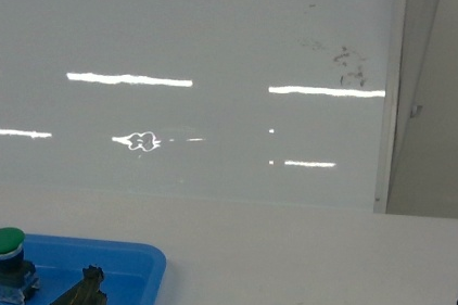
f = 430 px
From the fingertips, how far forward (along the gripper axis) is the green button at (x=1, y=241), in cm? roughly 25.4 cm
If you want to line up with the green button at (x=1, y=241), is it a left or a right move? left
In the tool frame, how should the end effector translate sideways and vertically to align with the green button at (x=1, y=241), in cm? left by 24.2 cm, down by 17.7 cm
